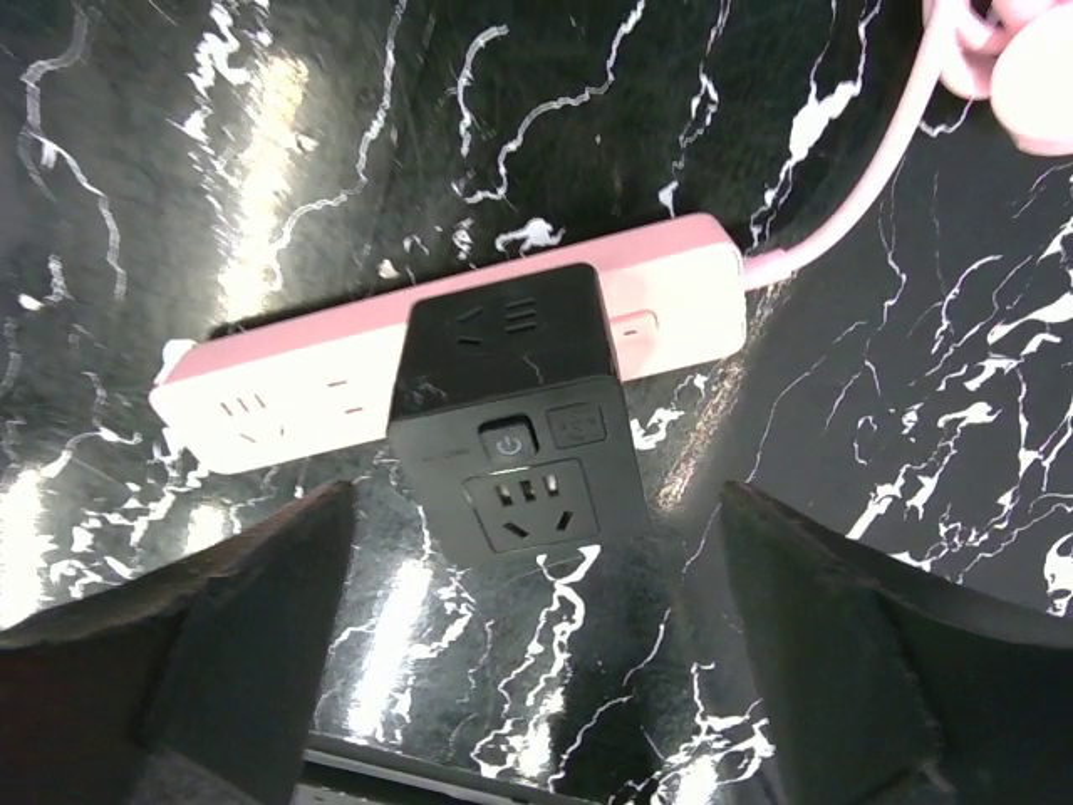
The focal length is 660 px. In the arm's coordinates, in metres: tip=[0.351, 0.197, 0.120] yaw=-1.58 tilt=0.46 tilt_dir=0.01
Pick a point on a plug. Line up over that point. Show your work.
Plug: at (508, 423)
Where the gripper would land: (536, 464)
Gap right in the image ≈ -0.006 m
Gap up in the image ≈ 0.011 m
Image right, in the arm's axes = (cos(yaw), sin(yaw)) = (cos(-1.58), sin(-1.58)) = (-0.009, -1.000)
Image up, in the arm's axes = (-sin(yaw), cos(yaw)) = (1.000, -0.009)
Move = gap right × image right + gap up × image up = -0.006 × (-0.009, -1.000) + 0.011 × (1.000, -0.009) = (0.011, 0.006) m
Target = tip + move = (0.351, 0.197) + (0.011, 0.006) = (0.362, 0.203) m
Distance to move = √(0.011² + 0.006²) = 0.013 m
Lined up before the move (within 0.02 m)? 0.013 < 0.02, so yes
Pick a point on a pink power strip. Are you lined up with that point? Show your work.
Pink power strip: at (280, 393)
Where the gripper would land: (536, 464)
Gap right in the image ≈ -0.090 m
Gap up in the image ≈ -0.008 m (measured parallel to the ground, though from here the point appears above the landing spot)
Image right, in the arm's axes = (cos(yaw), sin(yaw)) = (cos(-1.58), sin(-1.58)) = (-0.009, -1.000)
Image up, in the arm's axes = (-sin(yaw), cos(yaw)) = (1.000, -0.009)
Move = gap right × image right + gap up × image up = -0.090 × (-0.009, -1.000) + (-0.008) × (1.000, -0.009) = (-0.007, 0.090) m
Target = tip + move = (0.351, 0.197) + (-0.007, 0.090) = (0.344, 0.287) m
Distance to move = √((-0.007)² + 0.090²) = 0.090 m
Lined up (within 0.02 m)? 0.090 ≥ 0.02, so no
